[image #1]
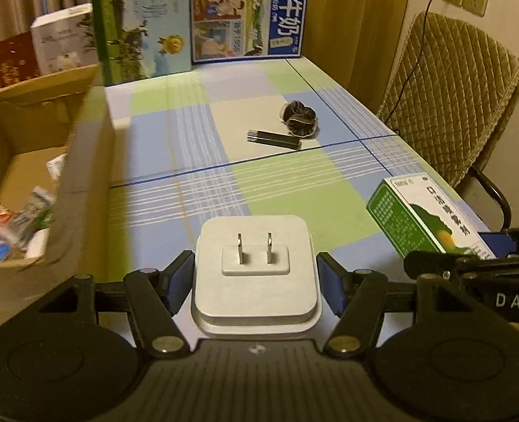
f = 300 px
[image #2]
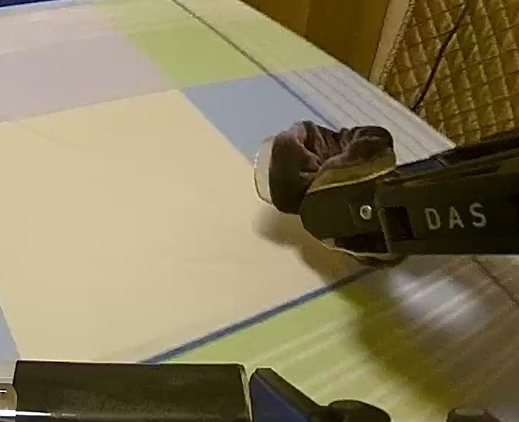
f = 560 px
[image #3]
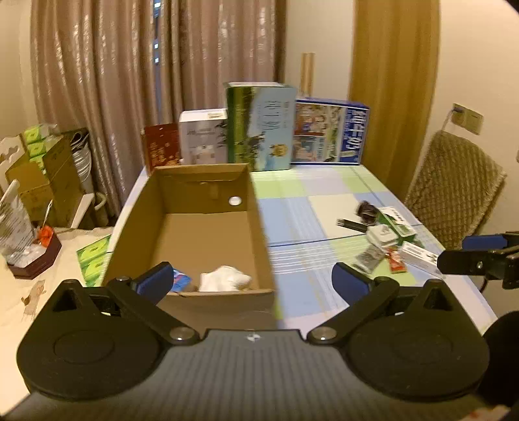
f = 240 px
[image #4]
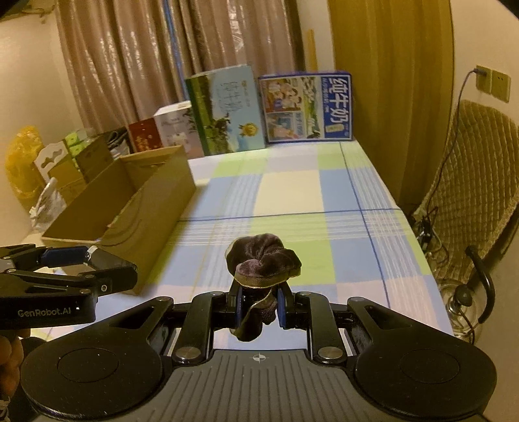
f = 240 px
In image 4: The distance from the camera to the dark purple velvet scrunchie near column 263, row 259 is twelve centimetres.
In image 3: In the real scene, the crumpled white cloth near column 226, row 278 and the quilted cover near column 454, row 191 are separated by ninety-eight centimetres, point to point.
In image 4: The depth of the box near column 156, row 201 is forty-four centimetres.
